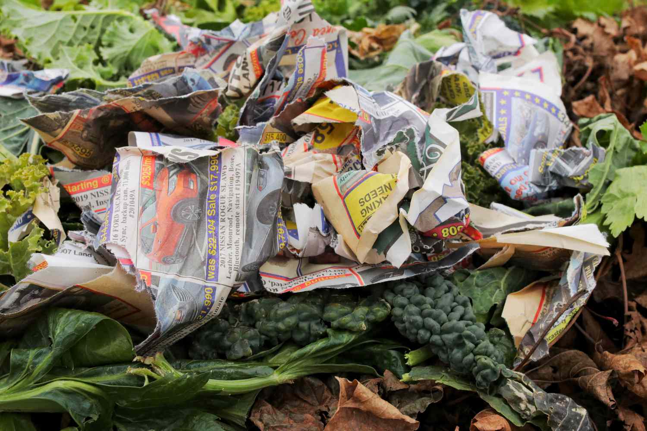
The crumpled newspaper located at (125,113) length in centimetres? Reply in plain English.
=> It comes to about 9cm.
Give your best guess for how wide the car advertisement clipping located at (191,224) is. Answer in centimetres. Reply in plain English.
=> That'd be about 7cm.
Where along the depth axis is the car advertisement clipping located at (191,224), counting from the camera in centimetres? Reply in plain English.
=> Close to 32cm.
